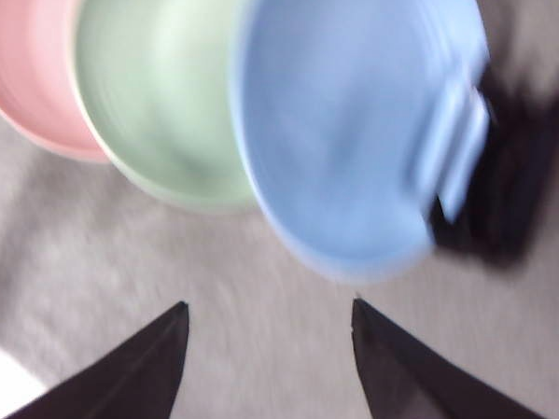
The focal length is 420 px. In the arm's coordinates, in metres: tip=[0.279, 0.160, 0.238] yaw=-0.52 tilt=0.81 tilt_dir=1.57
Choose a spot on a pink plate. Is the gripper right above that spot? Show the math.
Pink plate: at (14, 28)
Going straight down, the gripper lands at: (400, 335)
Offset right in the picture ≈ -0.281 m
Offset up in the picture ≈ 0.254 m
Picture right, in the arm's axes = (cos(yaw), sin(yaw)) = (cos(-0.52), sin(-0.52)) = (0.868, -0.497)
Picture up, in the arm's axes = (-sin(yaw), cos(yaw)) = (0.497, 0.868)
Move = offset right * picture right + offset up * picture up = -0.281 * (0.868, -0.497) + 0.254 * (0.497, 0.868) = (-0.118, 0.360) m
Goal = tip + move = (0.279, 0.160) + (-0.118, 0.360) = (0.161, 0.520) m
Length of the move = sqrt((-0.118)^2 + 0.360^2) = 0.379 m
Lined up (within 0.02 m)? 0.379 >= 0.02, so no
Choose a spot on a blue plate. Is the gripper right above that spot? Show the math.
Blue plate: at (360, 116)
Going straight down, the gripper lands at: (400, 335)
Offset right in the picture ≈ 0.002 m
Offset up in the picture ≈ 0.129 m
Picture right, in the arm's axes = (cos(yaw), sin(yaw)) = (cos(-0.52), sin(-0.52)) = (0.868, -0.497)
Picture up, in the arm's axes = (-sin(yaw), cos(yaw)) = (0.497, 0.868)
Move = offset right * picture right + offset up * picture up = 0.002 * (0.868, -0.497) + 0.129 * (0.497, 0.868) = (0.066, 0.111) m
Goal = tip + move = (0.279, 0.160) + (0.066, 0.111) = (0.345, 0.271) m
Length of the move = sqrt(0.066^2 + 0.111^2) = 0.129 m
Lined up (within 0.02 m)? 0.129 >= 0.02, so no
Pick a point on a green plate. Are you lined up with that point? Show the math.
Green plate: at (149, 53)
Going straight down, the gripper lands at: (400, 335)
Offset right in the picture ≈ -0.145 m
Offset up in the picture ≈ 0.199 m
Picture right, in the arm's axes = (cos(yaw), sin(yaw)) = (cos(-0.52), sin(-0.52)) = (0.868, -0.497)
Picture up, in the arm's axes = (-sin(yaw), cos(yaw)) = (0.497, 0.868)
Move = offset right * picture right + offset up * picture up = -0.145 * (0.868, -0.497) + 0.199 * (0.497, 0.868) = (-0.027, 0.245) m
Goal = tip + move = (0.279, 0.160) + (-0.027, 0.245) = (0.252, 0.405) m
Length of the move = sqrt((-0.027)^2 + 0.245^2) = 0.246 m
Lined up (within 0.02 m)? 0.246 >= 0.02, so no
